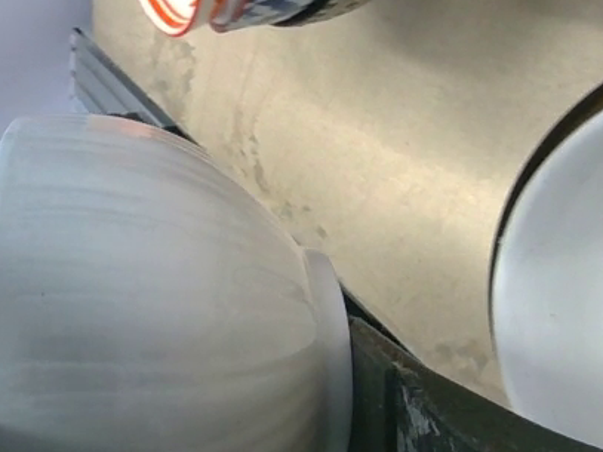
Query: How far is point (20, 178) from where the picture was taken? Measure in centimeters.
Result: 10.2
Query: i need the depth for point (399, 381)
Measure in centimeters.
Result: 10.4
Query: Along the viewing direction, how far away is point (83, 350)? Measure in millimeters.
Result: 91
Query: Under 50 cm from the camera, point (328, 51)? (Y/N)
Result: Y.
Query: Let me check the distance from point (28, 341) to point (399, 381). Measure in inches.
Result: 2.3
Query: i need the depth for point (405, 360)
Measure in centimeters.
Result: 11.7
